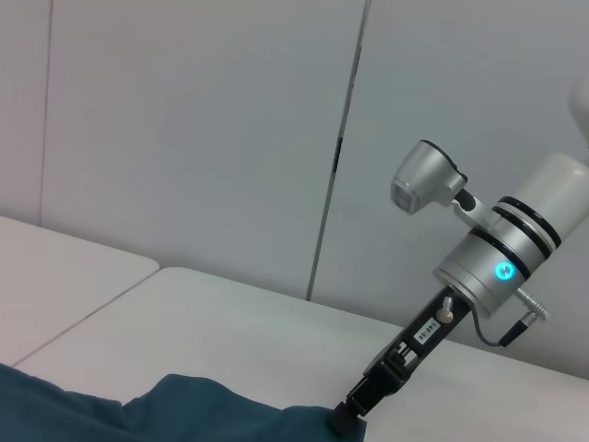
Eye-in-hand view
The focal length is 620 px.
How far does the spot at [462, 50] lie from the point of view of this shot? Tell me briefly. The spot at [462, 50] is at a depth of 0.670 meters.
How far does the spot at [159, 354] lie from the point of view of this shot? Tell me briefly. The spot at [159, 354] is at a depth of 0.589 meters.
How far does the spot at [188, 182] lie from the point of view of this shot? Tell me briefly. The spot at [188, 182] is at a depth of 0.787 meters.
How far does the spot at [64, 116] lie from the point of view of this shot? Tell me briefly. The spot at [64, 116] is at a depth of 0.809 meters.
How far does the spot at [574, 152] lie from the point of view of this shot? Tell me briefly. The spot at [574, 152] is at a depth of 0.669 meters.
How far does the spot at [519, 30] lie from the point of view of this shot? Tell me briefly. The spot at [519, 30] is at a depth of 0.653 meters.
